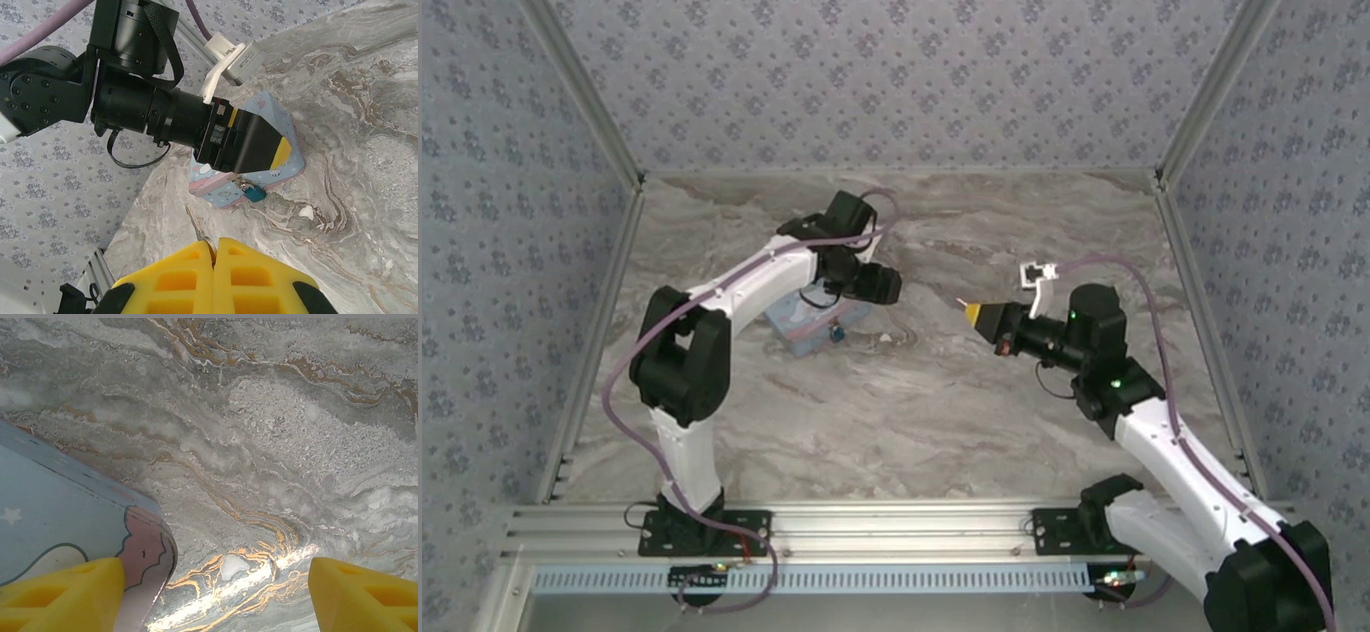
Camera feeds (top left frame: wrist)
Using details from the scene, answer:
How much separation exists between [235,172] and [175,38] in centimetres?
72.6

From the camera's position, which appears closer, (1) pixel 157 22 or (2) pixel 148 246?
(1) pixel 157 22

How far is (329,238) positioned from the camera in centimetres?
29.3

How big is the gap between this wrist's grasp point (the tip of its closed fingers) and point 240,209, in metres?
0.33

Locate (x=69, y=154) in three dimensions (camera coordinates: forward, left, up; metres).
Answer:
(0.694, 0.386, 0.007)

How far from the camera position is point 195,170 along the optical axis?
43.9cm

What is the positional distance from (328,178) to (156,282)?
1.042 feet

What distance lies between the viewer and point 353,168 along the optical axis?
0.32 m

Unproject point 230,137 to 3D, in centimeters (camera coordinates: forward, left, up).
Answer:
(24.1, -2.0, 1.8)

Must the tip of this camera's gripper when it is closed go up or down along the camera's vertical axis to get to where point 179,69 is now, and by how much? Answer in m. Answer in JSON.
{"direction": "up", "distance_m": 0.116}

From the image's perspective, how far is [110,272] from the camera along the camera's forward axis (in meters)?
0.62

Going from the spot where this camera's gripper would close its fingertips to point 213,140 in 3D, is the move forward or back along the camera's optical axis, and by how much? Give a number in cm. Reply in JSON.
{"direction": "forward", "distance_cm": 15.0}

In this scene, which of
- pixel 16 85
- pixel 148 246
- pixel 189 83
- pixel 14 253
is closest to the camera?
pixel 16 85

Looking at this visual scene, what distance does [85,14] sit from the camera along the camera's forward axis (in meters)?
0.69

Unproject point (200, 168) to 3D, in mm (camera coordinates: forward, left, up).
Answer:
(431, 16, -19)

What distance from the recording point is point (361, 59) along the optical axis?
0.40 metres

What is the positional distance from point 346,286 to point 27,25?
2.719 ft

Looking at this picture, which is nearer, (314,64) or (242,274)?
(242,274)

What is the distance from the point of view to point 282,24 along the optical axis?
0.64 meters

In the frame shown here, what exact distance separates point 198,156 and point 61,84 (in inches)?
5.23

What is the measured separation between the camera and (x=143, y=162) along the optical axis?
81.2cm

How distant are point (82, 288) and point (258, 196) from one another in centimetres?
59.8

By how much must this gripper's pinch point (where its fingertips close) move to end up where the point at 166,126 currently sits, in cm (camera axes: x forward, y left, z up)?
(16.2, 4.4, 6.6)

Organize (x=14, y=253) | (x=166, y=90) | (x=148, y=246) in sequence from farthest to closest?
1. (x=14, y=253)
2. (x=148, y=246)
3. (x=166, y=90)

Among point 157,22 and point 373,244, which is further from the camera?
point 373,244

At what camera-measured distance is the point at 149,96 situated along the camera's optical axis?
0.25 m

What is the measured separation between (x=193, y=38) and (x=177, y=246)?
0.67 m
